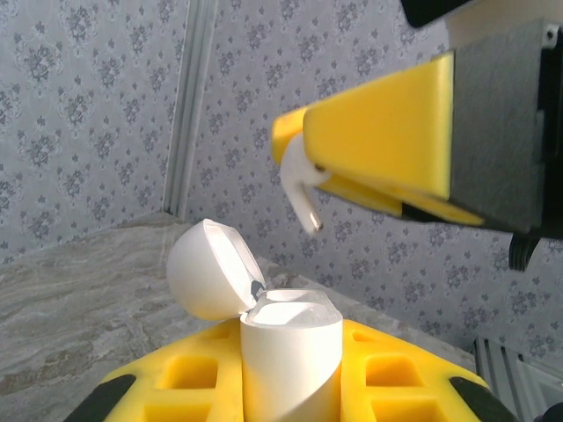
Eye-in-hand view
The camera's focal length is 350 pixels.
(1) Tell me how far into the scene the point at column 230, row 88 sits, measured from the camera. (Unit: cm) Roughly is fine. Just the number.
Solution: 76
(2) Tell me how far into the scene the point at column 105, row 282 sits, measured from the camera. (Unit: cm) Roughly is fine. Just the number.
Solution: 54
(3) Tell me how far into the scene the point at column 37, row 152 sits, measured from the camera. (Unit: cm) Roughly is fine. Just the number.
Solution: 53
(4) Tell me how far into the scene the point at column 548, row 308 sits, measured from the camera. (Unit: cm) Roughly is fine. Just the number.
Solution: 61
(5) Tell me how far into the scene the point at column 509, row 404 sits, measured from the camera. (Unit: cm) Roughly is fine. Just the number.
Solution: 51
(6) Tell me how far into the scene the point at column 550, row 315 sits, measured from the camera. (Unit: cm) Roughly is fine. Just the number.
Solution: 61
